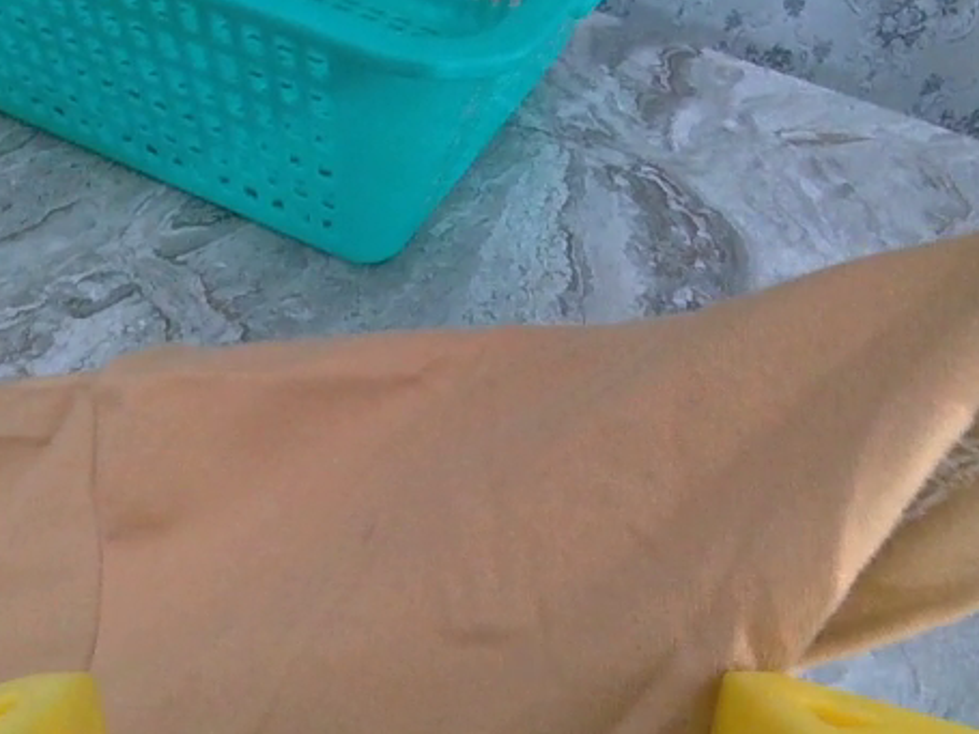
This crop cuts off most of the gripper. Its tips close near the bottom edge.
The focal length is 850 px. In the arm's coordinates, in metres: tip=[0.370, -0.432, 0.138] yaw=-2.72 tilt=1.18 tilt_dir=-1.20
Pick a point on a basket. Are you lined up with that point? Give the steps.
Basket: at (306, 57)
Going straight down, the gripper lands: below the image
Gap right in the image ≈ -0.024 m
Gap up in the image ≈ 0.185 m
Image right, in the arm's axes = (cos(yaw), sin(yaw)) = (cos(-2.72), sin(-2.72)) = (-0.912, -0.409)
Image up, in the arm's axes = (-sin(yaw), cos(yaw)) = (0.409, -0.912)
Move = gap right × image right + gap up × image up = -0.024 × (-0.912, -0.409) + 0.185 × (0.409, -0.912) = (0.098, -0.159) m
Target = tip + move = (0.370, -0.432) + (0.098, -0.159) = (0.468, -0.591) m
Distance to move = √(0.098² + (-0.159)²) = 0.187 m
Lined up (within 0.02 m)? 0.187 ≥ 0.02, so no
